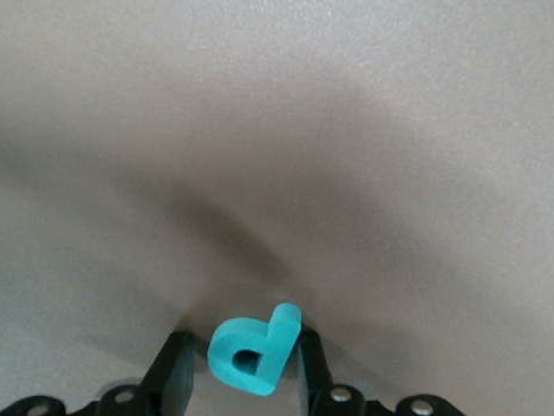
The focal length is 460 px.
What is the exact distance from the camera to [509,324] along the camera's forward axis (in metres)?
0.152

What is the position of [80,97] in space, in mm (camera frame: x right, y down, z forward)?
(-56, -32, 128)

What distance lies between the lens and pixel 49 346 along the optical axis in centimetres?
15.5

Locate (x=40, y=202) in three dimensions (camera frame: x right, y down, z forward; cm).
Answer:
(-7.2, -0.2, 13.9)

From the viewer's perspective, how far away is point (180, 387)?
0.144 m

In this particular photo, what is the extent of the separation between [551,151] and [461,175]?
2.7cm

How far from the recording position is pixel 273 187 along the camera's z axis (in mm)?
137

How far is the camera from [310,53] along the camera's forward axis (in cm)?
12.5

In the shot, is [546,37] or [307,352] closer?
[546,37]

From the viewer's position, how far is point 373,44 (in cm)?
12.4

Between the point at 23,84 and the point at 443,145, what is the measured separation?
12.3 cm

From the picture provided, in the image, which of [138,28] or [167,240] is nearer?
[138,28]

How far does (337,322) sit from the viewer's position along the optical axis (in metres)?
0.152

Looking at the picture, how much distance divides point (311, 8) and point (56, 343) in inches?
5.29

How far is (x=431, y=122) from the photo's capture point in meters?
0.131

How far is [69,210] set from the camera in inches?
5.49

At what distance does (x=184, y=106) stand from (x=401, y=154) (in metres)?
0.064

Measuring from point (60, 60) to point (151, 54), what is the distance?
1.02 inches

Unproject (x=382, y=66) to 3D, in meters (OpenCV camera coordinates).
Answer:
(0.029, -0.039, 0.126)

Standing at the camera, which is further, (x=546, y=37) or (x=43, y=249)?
(x=43, y=249)

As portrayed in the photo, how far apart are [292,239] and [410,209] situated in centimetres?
3.7
